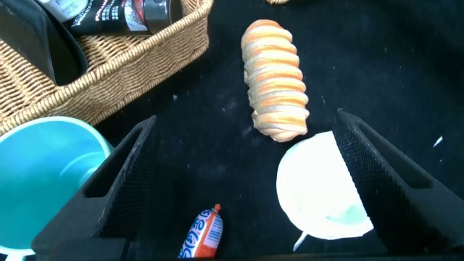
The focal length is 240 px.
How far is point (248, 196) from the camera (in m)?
0.236
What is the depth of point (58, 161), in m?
0.192
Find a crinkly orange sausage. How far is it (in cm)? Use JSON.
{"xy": [203, 233], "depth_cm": 19.6}
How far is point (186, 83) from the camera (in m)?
0.271
